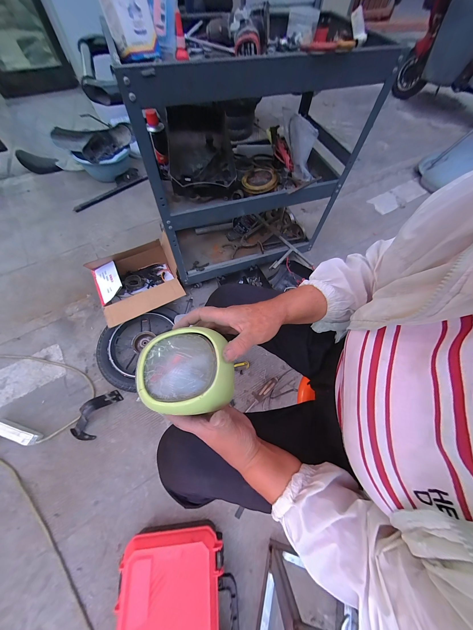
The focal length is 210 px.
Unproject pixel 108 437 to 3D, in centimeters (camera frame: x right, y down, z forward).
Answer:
(-46.4, 44.4, 75.7)

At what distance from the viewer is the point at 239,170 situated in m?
0.79

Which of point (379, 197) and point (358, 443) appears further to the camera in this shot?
point (379, 197)

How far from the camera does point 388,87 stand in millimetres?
535

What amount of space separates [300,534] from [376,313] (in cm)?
27.0

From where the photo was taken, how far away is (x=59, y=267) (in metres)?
1.10

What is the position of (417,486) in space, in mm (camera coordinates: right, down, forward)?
(147, 139, 170)

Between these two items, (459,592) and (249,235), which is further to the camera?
(249,235)

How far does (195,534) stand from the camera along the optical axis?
1.921 ft

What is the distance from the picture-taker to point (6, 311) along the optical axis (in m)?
0.99

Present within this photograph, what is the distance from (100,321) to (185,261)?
48.1 centimetres

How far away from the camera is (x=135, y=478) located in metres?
0.71

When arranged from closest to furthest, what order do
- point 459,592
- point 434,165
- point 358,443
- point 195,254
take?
point 459,592 → point 358,443 → point 195,254 → point 434,165

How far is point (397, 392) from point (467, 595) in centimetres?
12.8

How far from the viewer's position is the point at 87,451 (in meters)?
0.73

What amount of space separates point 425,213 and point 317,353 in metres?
0.30

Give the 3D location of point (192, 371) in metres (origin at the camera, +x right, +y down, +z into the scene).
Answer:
(-0.053, 0.069, 0.253)

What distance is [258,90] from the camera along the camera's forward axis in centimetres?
46.6

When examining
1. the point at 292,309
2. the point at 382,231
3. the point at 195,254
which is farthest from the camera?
the point at 382,231

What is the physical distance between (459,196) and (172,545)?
0.91 m

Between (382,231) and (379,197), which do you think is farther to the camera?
(379,197)

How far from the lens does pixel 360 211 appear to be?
4.448 ft

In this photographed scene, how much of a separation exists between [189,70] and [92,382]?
3.248 feet
